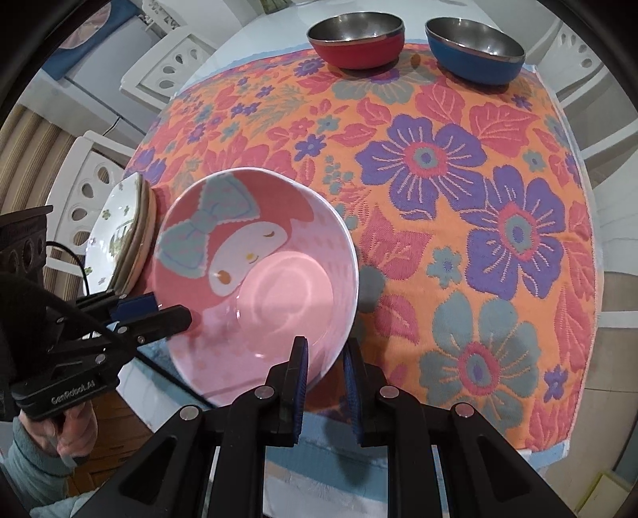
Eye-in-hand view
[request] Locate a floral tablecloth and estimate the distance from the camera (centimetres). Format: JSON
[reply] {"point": [458, 167], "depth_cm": 16.3}
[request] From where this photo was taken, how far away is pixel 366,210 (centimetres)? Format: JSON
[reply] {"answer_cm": 18.2}
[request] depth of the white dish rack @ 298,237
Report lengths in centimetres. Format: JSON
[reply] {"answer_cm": null}
